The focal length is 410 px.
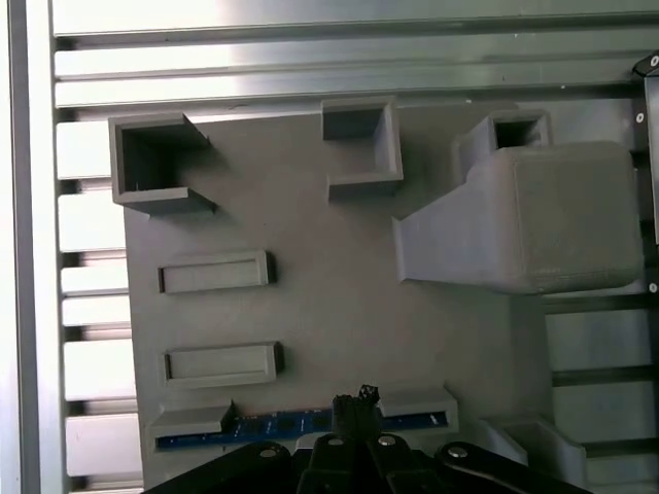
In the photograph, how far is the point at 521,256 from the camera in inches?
3.01

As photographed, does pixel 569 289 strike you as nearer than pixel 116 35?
Yes

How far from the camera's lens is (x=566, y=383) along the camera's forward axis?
0.733 ft

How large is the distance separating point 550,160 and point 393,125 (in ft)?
0.362

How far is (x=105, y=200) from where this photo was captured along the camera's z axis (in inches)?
8.60

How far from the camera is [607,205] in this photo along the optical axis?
76 mm

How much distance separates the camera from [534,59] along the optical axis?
226 millimetres

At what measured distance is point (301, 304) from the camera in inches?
8.36

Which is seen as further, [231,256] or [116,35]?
[116,35]

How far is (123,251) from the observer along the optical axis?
0.718ft

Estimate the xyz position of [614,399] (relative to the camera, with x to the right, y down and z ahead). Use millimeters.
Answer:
(157, 81, 221)

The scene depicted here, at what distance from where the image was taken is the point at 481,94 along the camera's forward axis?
225mm

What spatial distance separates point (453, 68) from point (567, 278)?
185mm

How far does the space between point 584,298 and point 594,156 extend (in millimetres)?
179

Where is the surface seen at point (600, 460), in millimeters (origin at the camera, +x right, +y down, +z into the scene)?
(149, 114, 221)

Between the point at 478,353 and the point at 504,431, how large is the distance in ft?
0.128

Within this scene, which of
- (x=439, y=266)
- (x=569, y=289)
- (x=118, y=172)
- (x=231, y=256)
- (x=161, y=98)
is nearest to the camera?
(x=569, y=289)

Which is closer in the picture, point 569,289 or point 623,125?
point 569,289

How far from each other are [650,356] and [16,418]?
343 mm

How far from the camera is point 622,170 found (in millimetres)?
77

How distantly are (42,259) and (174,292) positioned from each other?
7.9cm

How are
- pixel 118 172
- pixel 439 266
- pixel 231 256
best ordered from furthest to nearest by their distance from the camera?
pixel 231 256 → pixel 118 172 → pixel 439 266

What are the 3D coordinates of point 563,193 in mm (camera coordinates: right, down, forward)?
(44, -11, 76)
